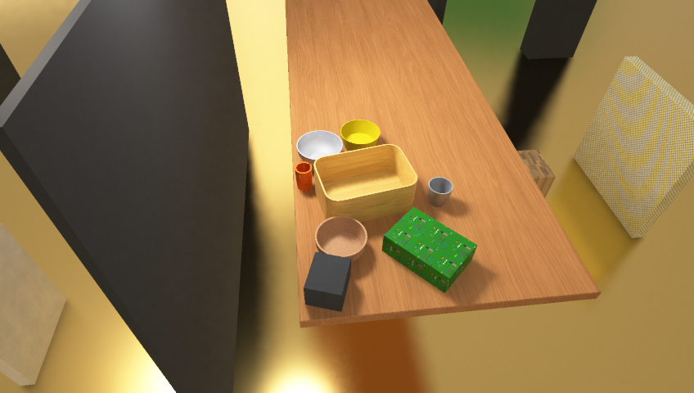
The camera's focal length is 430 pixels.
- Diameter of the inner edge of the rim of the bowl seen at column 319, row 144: 13.0cm
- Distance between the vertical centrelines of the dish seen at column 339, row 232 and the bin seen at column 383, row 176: 19.2cm
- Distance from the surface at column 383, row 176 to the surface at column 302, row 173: 24.6cm
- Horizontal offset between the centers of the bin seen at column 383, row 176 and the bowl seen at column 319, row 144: 19.7cm
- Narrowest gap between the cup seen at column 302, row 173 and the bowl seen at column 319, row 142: 2.7cm
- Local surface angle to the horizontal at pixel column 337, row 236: 1°
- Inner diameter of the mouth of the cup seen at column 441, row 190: 6.0cm
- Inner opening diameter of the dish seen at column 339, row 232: 11.9cm
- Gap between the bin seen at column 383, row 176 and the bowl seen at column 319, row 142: 2.7cm
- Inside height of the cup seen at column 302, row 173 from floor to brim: 6.5cm
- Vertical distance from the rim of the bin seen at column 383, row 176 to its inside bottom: 9.5cm
